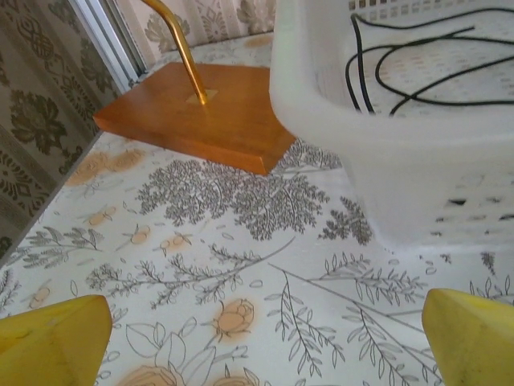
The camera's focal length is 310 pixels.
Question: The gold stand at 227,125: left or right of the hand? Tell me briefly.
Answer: Left, that's it.

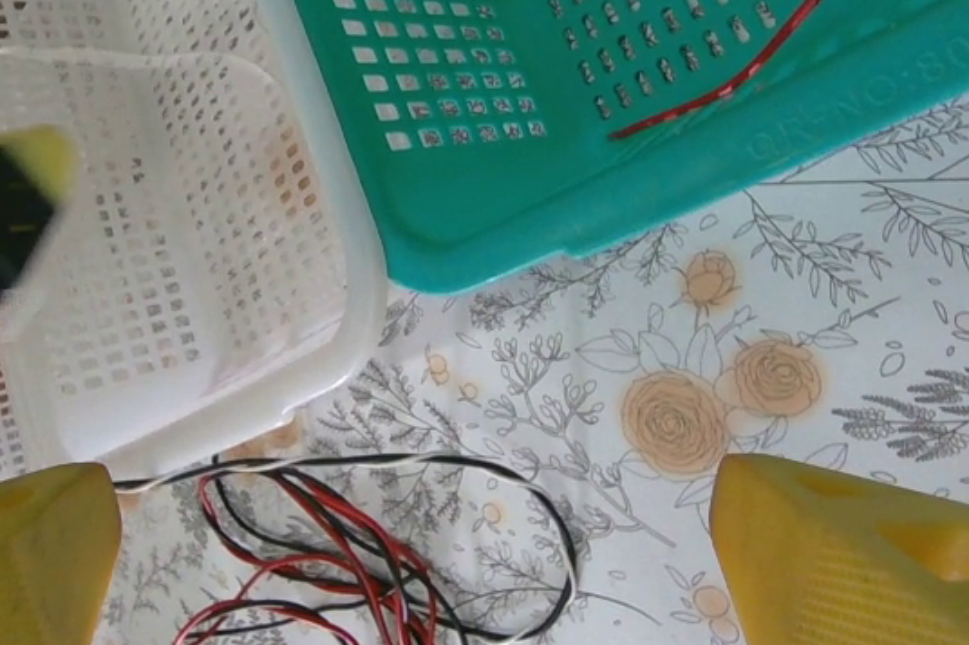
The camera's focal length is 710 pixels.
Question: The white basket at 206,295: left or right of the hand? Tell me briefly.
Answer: Left, that's it.

